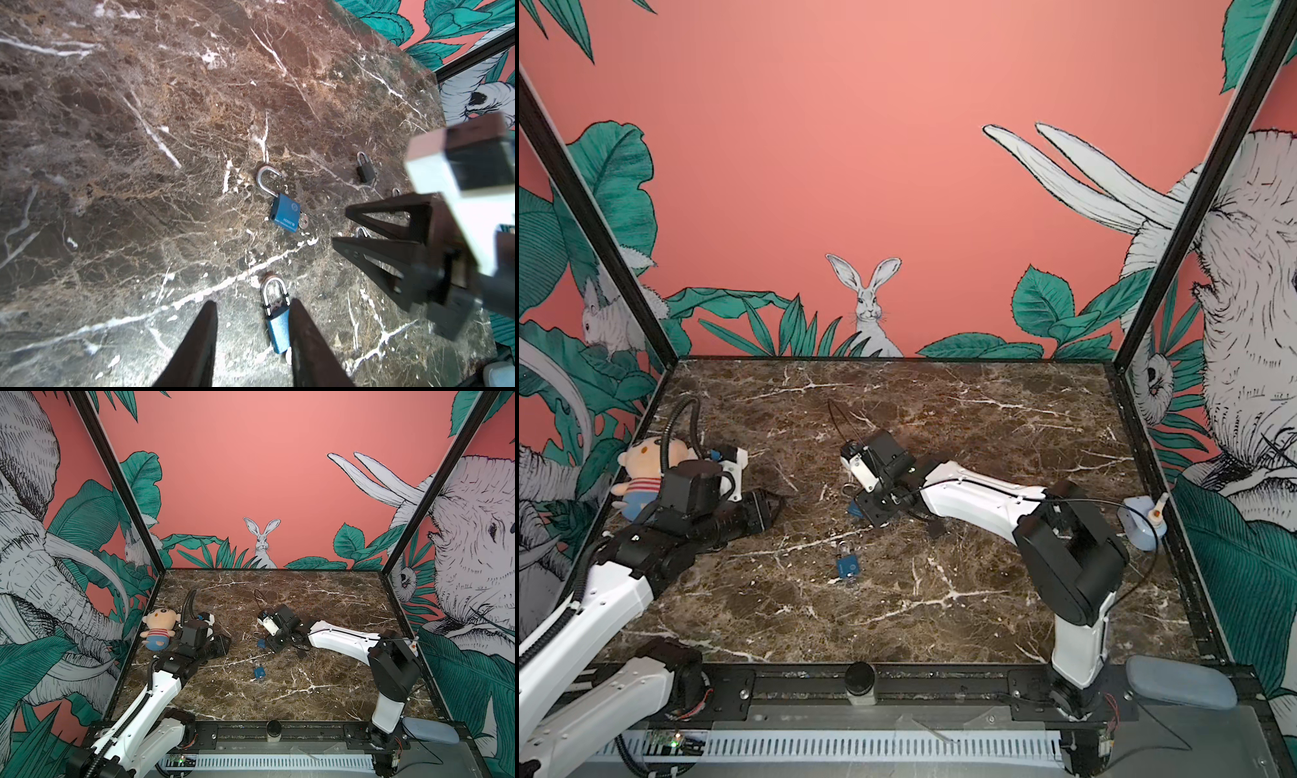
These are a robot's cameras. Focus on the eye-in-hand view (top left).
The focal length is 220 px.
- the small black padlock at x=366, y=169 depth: 15.0 in
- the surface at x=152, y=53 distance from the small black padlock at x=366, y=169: 14.0 in
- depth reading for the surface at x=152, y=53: 9.1 in
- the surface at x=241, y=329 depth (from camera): 9.2 in
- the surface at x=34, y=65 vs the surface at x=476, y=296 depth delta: 1.3 in
